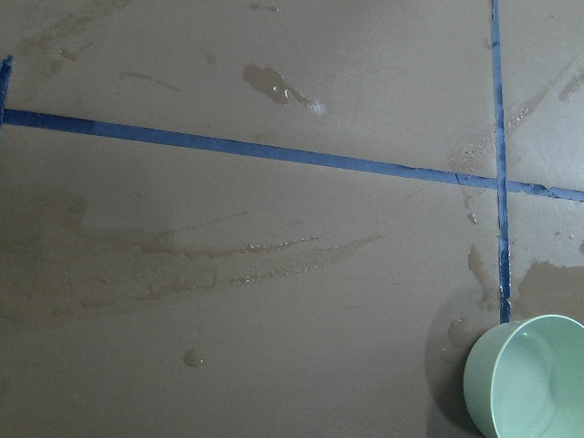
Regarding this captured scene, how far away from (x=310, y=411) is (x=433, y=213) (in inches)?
7.30

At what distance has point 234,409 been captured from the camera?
289 mm

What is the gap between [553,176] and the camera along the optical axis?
1.316 feet

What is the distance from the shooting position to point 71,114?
0.281 m

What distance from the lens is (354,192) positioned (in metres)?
0.337

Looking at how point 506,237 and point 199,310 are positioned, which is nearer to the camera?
point 199,310

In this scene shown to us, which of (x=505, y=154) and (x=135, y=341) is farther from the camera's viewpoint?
(x=505, y=154)

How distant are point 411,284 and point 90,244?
238 mm

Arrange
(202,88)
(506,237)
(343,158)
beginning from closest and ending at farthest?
(202,88) → (343,158) → (506,237)

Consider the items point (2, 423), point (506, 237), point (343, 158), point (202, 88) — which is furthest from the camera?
point (506, 237)

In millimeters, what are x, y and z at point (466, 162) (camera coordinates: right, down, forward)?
(153, -52, 373)

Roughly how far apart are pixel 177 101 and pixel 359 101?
145 millimetres

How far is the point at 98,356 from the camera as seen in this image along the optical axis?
0.268 m

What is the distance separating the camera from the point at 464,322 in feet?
1.155

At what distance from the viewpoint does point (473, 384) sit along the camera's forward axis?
0.326 meters

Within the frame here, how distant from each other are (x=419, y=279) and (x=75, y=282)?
252 millimetres

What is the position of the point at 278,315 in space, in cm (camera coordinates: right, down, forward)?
(-1.0, 6.8, 30.6)

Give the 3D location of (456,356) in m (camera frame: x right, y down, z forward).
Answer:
(0.134, 0.110, 0.346)

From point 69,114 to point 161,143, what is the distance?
0.200ft

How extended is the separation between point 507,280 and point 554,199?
0.097 meters

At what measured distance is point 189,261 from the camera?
292 millimetres

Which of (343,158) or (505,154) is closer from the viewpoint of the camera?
(343,158)

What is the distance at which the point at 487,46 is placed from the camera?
0.397 m
